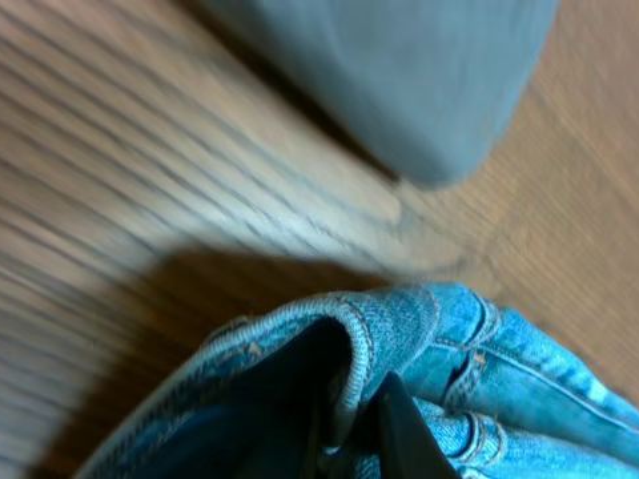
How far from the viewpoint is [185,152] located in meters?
0.136

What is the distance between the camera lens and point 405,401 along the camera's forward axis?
0.077m

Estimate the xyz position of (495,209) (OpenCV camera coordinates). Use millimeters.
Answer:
(80, -14, 190)

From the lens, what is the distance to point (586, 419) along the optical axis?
20.1 cm

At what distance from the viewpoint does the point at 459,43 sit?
0.427ft

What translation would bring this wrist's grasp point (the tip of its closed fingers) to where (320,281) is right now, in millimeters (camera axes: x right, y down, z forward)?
(-6, -19, 60)

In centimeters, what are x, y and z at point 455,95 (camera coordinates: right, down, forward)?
(4.3, -4.6, 13.3)

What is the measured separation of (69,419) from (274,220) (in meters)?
0.082

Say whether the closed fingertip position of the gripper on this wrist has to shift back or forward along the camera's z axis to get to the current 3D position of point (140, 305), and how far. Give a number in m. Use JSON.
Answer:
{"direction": "forward", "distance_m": 0.037}

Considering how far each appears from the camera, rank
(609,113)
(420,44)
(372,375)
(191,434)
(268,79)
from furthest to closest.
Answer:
(609,113) > (268,79) > (420,44) > (191,434) > (372,375)

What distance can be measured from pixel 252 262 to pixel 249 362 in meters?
0.051

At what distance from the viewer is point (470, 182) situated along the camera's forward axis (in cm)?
18.4

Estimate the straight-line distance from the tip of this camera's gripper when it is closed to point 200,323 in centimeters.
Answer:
6.2

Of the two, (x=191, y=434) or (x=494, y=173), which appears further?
(x=494, y=173)

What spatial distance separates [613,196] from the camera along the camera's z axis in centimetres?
22.6

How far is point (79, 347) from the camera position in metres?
0.125

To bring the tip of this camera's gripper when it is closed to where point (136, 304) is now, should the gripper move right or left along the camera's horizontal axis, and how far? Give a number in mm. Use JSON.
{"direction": "left", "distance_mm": 60}

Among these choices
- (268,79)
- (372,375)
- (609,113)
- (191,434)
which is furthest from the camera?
(609,113)

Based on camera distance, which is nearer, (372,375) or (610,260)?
(372,375)

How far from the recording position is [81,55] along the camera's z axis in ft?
0.409

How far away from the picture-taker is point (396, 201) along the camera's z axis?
168 mm

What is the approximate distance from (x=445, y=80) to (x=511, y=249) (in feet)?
0.320

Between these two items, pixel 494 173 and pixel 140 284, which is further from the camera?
pixel 494 173

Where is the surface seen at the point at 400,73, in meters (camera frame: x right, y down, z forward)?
(0.024, -0.048, 0.125)

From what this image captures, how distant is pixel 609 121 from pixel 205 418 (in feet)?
0.802

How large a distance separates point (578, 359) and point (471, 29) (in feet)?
0.535

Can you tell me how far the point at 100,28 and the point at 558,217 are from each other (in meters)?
0.205
